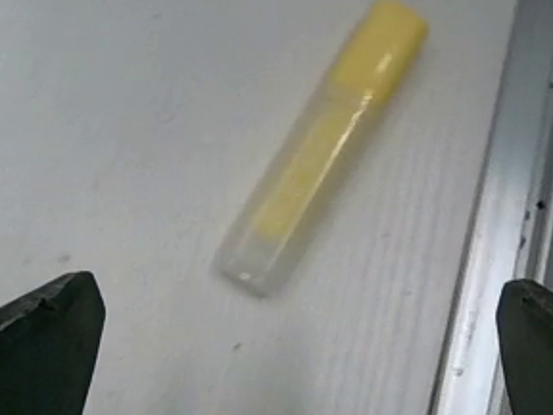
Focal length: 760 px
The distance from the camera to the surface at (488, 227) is 278 millimetres.
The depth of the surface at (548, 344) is 114 millimetres.
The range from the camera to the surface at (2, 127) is 268 millimetres.
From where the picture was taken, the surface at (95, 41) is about 280 millimetres away.
